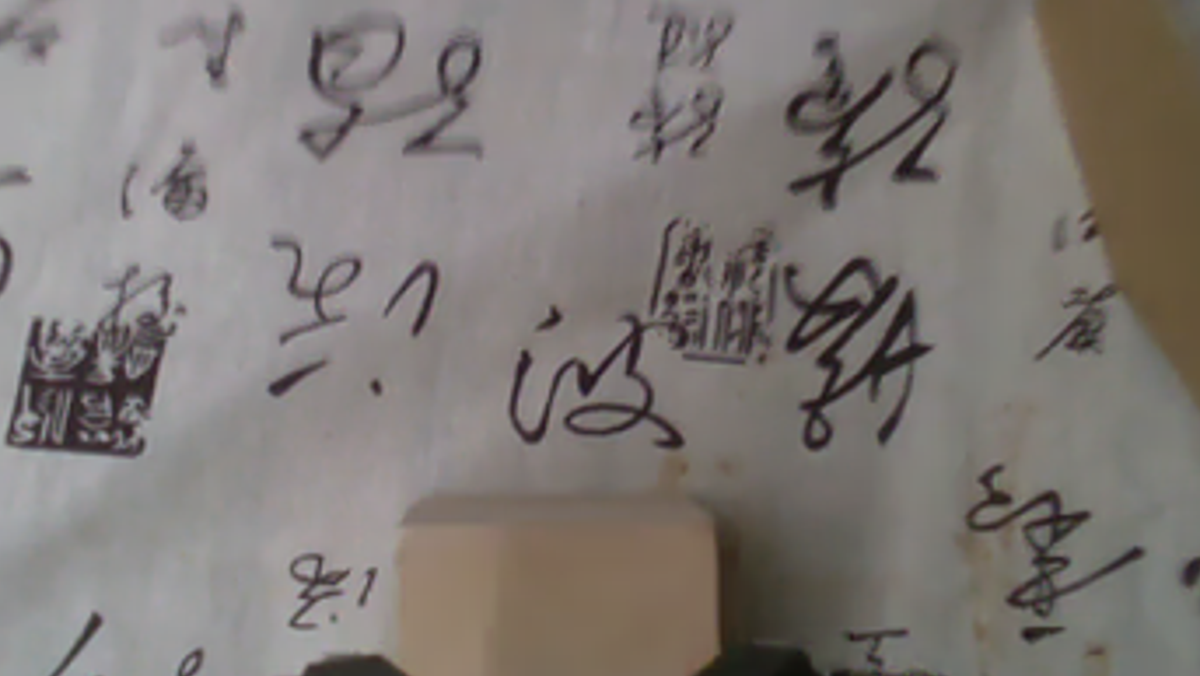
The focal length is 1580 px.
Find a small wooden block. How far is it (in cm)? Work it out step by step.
Pixel: (554, 586)
Endpoints: (400, 614), (718, 614)
Span in the image = 718 - 400 = 318 px
Real span ≈ 6.1 cm
Distance from the camera = focal length × real span / span in the image = 1580 × 6.1 / 318 = 30.3 cm
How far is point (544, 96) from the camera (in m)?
0.350
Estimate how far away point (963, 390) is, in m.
0.351
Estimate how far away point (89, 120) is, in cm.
34.6
